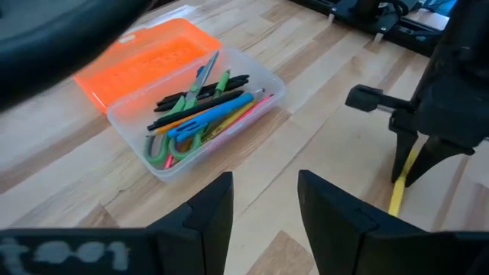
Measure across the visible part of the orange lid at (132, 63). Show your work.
Physical size ≈ 21.5 cm
Edges: (84, 90), (197, 27)
Size in the image = sqrt((197 - 84)^2 + (90 - 27)^2) = 129 px
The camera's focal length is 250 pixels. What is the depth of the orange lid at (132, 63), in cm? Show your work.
Distance = focal length * physical size / size in the image = 250 * 21.5 / 129 = 41.7 cm
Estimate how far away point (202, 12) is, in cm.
53.4
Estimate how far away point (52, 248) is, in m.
0.034
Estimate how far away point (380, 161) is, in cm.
32.3
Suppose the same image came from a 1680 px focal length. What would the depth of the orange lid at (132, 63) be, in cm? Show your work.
Distance = focal length * physical size / size in the image = 1680 * 21.5 / 129 = 280.0 cm
